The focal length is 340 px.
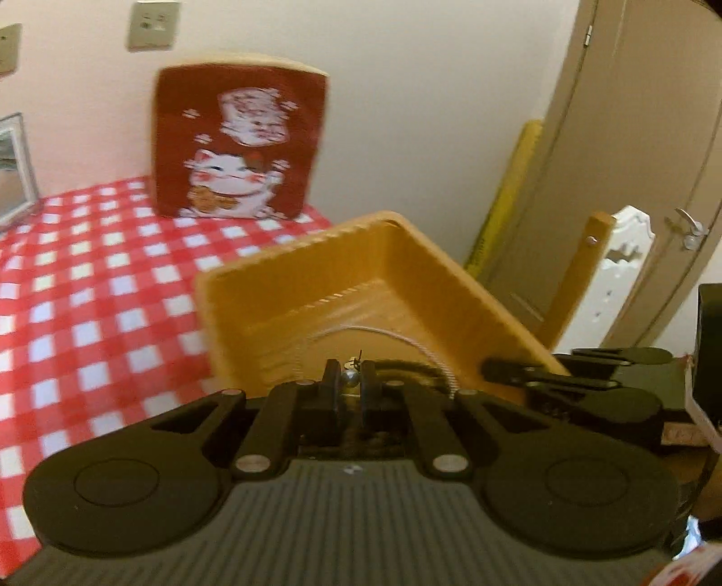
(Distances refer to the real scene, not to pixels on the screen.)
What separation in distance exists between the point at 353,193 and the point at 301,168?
469mm

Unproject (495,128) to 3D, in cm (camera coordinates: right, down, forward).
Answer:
(54.8, -59.8, 109.6)

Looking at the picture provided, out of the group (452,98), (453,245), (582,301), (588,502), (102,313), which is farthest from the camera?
(453,245)

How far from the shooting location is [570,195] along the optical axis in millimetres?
1163

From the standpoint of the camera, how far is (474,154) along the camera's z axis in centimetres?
112.4

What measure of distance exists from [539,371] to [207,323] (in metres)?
0.238

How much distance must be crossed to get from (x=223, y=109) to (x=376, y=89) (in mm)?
489

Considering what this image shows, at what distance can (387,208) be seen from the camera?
1031mm

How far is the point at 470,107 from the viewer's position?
0.950 metres

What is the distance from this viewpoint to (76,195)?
42.2 centimetres

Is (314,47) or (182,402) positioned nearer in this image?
(182,402)

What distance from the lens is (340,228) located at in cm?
32.6

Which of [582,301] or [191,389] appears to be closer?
[191,389]

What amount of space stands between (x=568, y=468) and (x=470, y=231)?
1.533 m

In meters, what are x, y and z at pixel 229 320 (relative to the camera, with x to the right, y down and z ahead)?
(-0.106, 0.031, 0.277)

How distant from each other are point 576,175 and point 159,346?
149.2 cm

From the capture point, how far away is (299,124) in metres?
0.407

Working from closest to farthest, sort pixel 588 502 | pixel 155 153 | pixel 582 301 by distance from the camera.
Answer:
1. pixel 588 502
2. pixel 155 153
3. pixel 582 301

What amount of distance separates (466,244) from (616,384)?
57.39 inches

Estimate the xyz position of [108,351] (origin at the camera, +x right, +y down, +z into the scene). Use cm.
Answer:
(-22.5, 6.2, 24.6)

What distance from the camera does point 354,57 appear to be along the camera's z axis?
2.059 feet

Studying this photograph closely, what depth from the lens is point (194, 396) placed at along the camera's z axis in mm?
245

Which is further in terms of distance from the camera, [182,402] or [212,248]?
[212,248]
